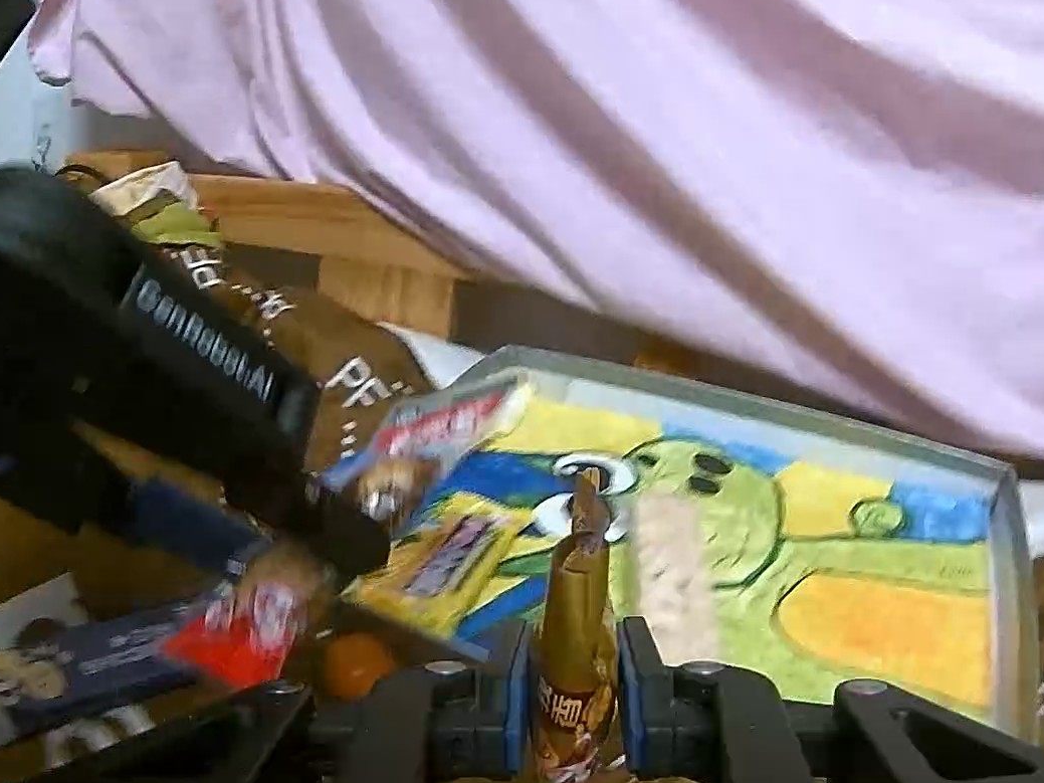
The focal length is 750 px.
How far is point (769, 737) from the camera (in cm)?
8.0
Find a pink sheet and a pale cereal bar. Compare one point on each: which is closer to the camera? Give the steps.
Pink sheet: pixel (717, 115), depth ≈ 46.1 cm
Pale cereal bar: pixel (672, 567), depth ≈ 34.9 cm
Compare the depths: 34.9 < 46.1
Answer: pale cereal bar
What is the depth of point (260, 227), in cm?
57.2
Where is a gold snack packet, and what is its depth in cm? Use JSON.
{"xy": [574, 637], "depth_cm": 12.8}
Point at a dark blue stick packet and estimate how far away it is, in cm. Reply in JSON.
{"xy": [64, 667], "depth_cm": 24.3}
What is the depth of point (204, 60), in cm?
54.5
